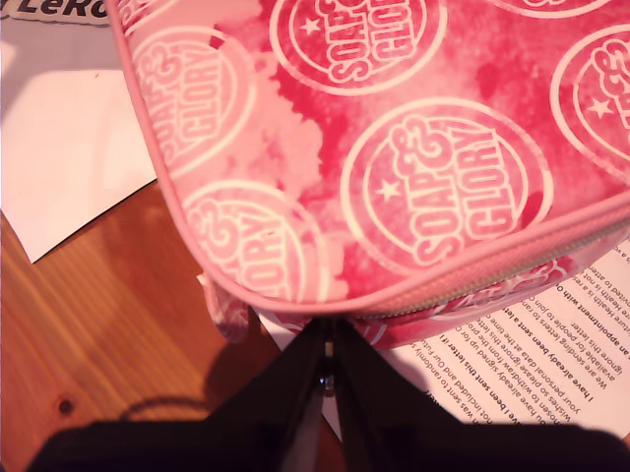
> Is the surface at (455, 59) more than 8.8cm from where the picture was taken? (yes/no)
Yes
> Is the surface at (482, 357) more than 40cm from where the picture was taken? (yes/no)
No
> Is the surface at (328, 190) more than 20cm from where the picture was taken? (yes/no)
No
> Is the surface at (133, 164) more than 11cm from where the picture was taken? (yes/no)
Yes
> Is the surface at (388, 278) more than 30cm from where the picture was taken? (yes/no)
No
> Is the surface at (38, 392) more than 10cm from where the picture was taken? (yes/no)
Yes
